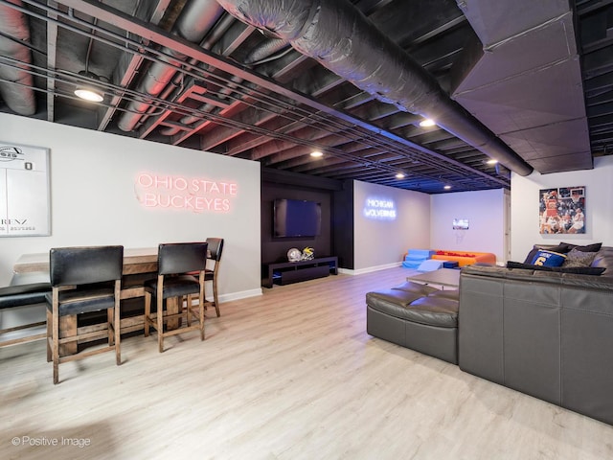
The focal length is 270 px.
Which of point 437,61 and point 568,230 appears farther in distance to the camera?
point 568,230

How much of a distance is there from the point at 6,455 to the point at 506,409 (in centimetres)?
330

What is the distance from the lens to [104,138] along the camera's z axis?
371 cm

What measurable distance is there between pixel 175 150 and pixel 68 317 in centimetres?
271

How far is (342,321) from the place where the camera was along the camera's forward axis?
3824 millimetres

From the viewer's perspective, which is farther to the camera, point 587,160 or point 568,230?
point 568,230

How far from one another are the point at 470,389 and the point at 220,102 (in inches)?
141

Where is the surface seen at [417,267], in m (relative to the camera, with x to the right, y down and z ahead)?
(3.60, 1.23, 8.71)

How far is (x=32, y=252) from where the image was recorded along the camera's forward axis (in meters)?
3.25

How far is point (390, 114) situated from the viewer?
330cm

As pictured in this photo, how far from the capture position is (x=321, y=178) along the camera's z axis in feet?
24.2

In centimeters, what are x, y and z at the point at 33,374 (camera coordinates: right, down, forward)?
(-251, 132, 246)

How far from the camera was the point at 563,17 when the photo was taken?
137cm

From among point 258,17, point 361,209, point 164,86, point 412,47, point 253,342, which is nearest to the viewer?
point 258,17

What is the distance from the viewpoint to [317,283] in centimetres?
647

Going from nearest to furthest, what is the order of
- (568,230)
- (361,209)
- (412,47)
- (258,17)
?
(258,17) → (412,47) → (568,230) → (361,209)

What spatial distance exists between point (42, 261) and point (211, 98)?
239 cm

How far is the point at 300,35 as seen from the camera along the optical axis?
1.45 meters

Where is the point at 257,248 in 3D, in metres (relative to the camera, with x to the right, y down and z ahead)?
(-0.99, 0.37, 5.36)

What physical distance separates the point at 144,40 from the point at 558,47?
2.82 meters

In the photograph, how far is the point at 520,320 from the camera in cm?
216

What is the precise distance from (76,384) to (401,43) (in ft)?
12.6

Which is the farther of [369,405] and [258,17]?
[369,405]
